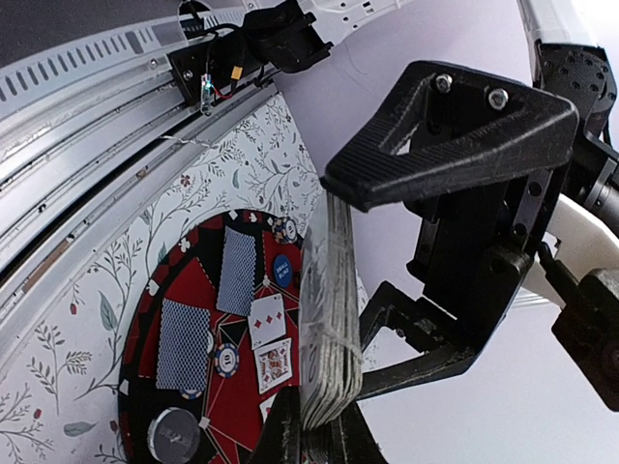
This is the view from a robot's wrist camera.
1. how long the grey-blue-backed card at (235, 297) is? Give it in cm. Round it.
10 cm
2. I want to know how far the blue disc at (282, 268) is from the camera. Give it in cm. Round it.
48 cm
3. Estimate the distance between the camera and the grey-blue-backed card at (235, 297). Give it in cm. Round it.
38 cm
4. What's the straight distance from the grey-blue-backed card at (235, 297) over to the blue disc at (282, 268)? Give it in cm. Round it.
11 cm
